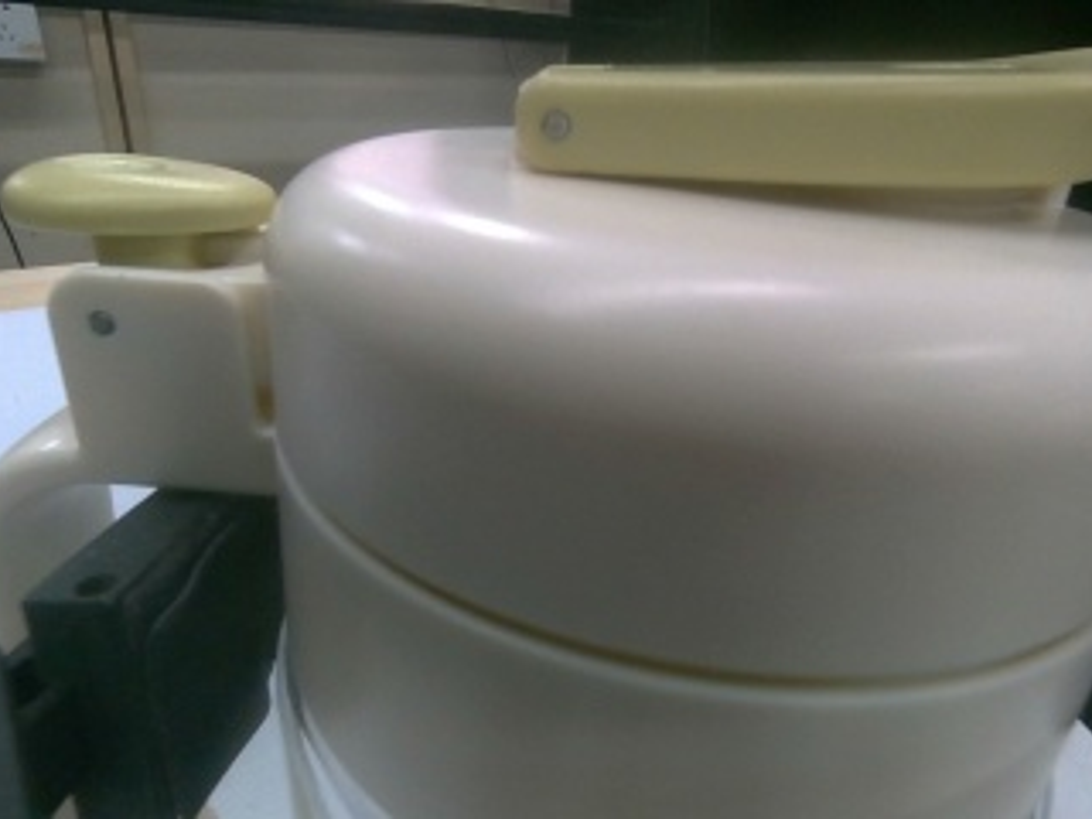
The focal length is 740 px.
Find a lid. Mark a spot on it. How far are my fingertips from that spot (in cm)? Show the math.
Where the fingertips would meet: at (637, 452), depth ≈ 11.2 cm
Lid: at (735, 462), depth ≈ 4.3 cm
Ahead = object depth − fingertip depth = 4.3 − 11.2 = -6.9 cm
Right of the fingertips ≈ -0.1 cm
Down from the fingertips ≈ -0.3 cm
Straight-line distance = √(ahead² + right² + down²) = √((-6.9)² + (-0.1)² + (-0.3)²) = 6.9 cm
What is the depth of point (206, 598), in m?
0.07
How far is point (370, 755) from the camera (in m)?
0.07
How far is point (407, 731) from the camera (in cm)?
6.0
